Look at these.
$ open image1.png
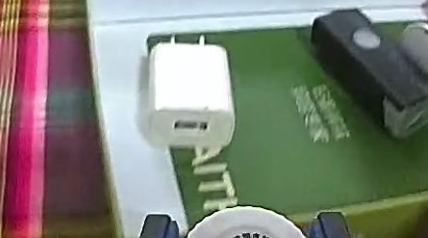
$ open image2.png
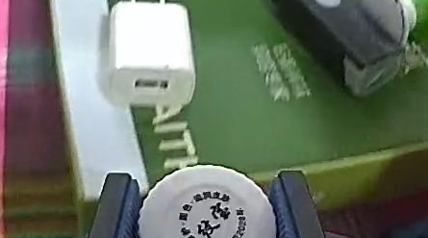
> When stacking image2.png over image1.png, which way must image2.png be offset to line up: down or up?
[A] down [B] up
[A]
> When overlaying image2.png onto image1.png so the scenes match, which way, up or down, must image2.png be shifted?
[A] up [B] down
[B]
